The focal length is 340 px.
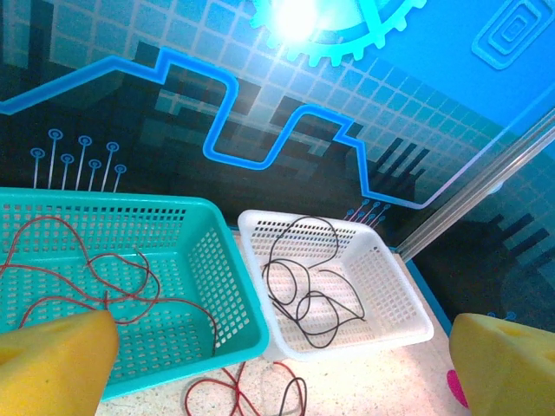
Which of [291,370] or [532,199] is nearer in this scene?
[291,370]

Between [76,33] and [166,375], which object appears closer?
[166,375]

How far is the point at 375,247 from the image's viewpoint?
2.382 feet

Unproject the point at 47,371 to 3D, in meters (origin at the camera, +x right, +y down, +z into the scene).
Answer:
(-0.047, 0.033, 0.068)

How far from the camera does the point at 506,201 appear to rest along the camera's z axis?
2.555 ft

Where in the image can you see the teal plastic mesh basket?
(227, 286)

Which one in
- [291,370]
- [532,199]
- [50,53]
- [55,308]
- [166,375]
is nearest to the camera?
[166,375]

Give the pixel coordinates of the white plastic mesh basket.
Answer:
(381,286)

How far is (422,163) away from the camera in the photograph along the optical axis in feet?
2.400

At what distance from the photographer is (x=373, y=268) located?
0.719 m

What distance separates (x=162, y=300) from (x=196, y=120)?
27.3 centimetres

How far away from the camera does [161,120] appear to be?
1.626ft

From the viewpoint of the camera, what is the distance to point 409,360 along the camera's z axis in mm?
675

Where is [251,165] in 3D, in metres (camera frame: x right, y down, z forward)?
(-0.047, -0.076, 0.604)

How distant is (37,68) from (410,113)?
576 mm

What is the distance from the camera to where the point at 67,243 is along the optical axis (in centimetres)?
46.3

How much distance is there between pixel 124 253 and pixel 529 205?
0.828 m

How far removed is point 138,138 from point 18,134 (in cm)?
15.1

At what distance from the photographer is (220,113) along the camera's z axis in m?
0.514
